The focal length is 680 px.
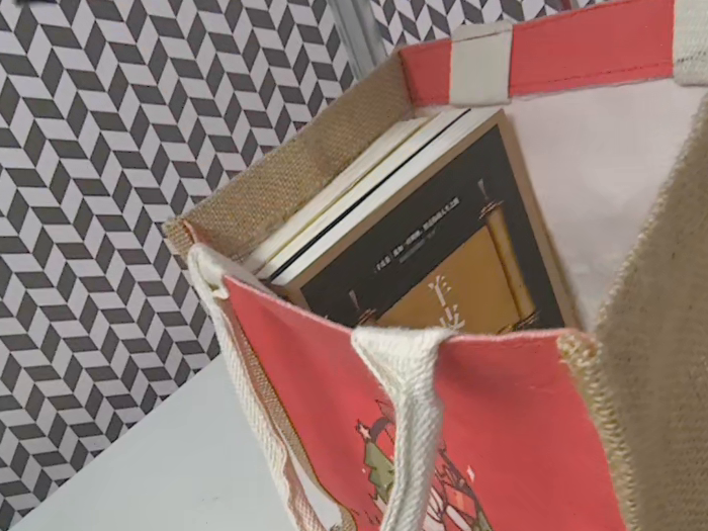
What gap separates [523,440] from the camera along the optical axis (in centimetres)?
19.7

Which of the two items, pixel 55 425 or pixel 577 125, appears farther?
pixel 55 425

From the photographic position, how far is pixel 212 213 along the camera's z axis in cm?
34.2

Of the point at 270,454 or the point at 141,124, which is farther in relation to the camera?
the point at 141,124

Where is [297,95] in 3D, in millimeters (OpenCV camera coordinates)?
(-67, -173, 813)

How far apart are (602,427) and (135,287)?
2.027ft

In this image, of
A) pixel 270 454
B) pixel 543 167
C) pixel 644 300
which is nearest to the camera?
pixel 644 300

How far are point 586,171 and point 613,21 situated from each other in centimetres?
6.7

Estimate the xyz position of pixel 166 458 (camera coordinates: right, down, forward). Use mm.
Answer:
(-176, 171, 606)

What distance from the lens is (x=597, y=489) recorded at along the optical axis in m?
0.192

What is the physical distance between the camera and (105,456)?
0.647m

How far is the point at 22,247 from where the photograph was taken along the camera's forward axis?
0.644 metres

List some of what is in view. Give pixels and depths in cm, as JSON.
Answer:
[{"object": "black-and-gold book", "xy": [440, 239], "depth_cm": 36.4}]

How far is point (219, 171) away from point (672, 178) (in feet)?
2.048

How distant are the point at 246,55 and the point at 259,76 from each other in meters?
0.025

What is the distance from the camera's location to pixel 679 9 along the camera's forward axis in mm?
310

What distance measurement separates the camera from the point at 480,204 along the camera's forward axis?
376mm

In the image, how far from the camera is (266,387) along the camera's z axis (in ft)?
1.078
